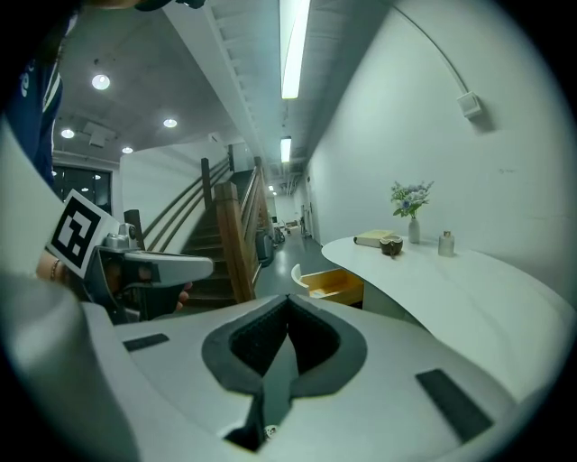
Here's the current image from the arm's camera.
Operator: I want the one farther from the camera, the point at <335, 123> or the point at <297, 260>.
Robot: point at <297, 260>
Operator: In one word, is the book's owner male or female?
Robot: Unknown
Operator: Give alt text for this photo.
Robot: Fisheye view from a gripper facing a white table with flowers, an open drawer and a staircase.
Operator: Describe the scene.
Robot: A gripper is in the foreground of a fisheye view of a long indoor space with a staircase and a hallway. On the right is a white curved table holding a vase of flowers, a book and a couple of small items, with an open drawer beside it. On the left, someone holds another gripper-like device with a black and white square marker on it.
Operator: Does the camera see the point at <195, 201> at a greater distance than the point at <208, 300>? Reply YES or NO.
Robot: YES
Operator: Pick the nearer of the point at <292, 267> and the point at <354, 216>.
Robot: point at <354, 216>
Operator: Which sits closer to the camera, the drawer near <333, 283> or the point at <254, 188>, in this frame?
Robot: drawer near <333, 283>
